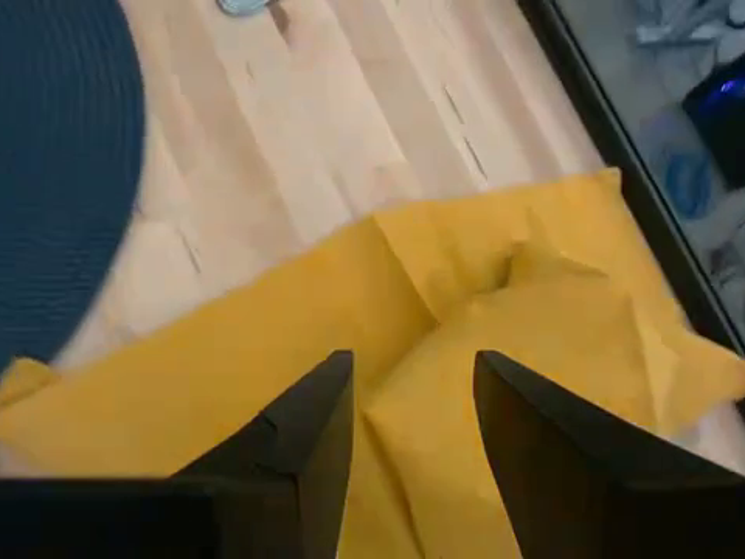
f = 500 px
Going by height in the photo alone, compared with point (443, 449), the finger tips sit higher.
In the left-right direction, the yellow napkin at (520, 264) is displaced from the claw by 3.0 inches to the right.
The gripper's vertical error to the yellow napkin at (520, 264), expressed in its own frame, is 1.3 inches down.
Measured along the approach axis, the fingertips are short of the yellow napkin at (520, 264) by 6.7 inches.
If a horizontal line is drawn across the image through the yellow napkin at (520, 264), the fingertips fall below it.
